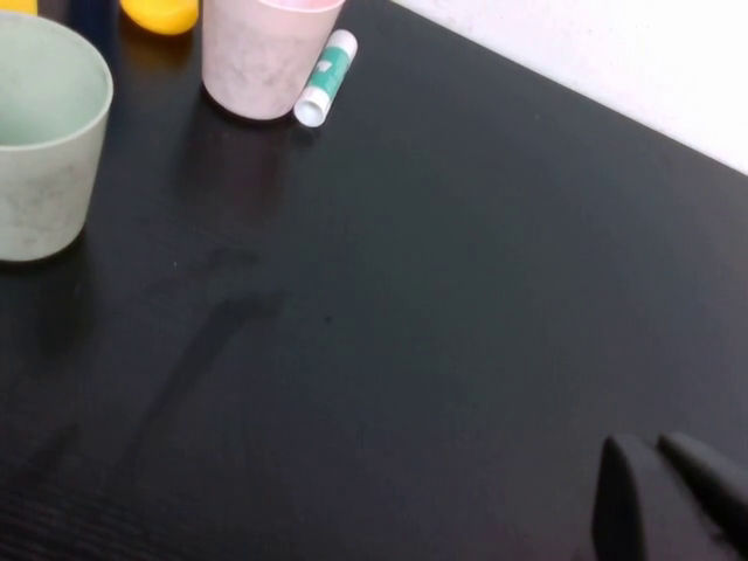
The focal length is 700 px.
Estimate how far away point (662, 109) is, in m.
0.62
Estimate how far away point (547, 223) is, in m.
0.48
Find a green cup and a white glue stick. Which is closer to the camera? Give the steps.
Green cup: pixel (55, 76), depth ≈ 32.2 cm
White glue stick: pixel (318, 96), depth ≈ 45.7 cm
Depths: 32.2 < 45.7
Closer to the camera: green cup
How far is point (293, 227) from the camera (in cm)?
40.0
